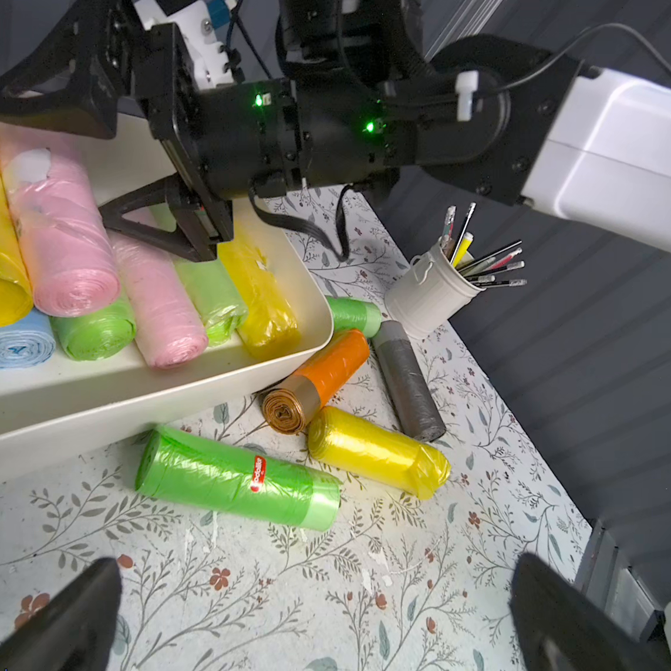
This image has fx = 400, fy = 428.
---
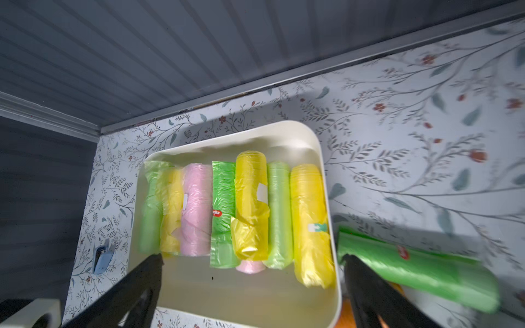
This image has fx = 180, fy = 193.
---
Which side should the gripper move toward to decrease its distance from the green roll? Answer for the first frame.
left
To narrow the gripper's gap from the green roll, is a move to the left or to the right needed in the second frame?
right
